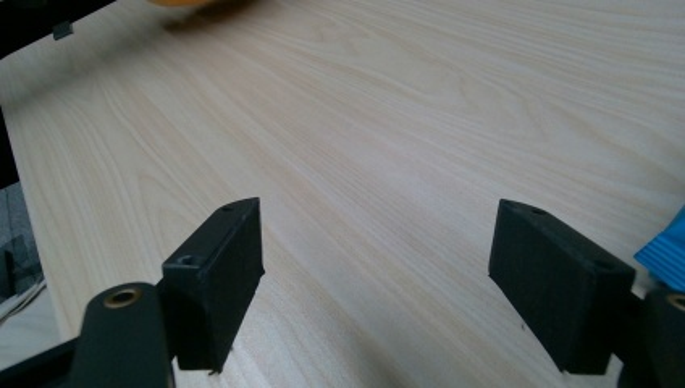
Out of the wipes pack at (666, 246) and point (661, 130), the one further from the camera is point (661, 130).
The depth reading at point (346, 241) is 161 millimetres.
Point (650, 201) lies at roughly 142 millimetres from the camera.
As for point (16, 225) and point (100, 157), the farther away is point (16, 225).
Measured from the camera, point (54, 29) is 425 millimetres away.
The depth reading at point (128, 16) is 399 millimetres.
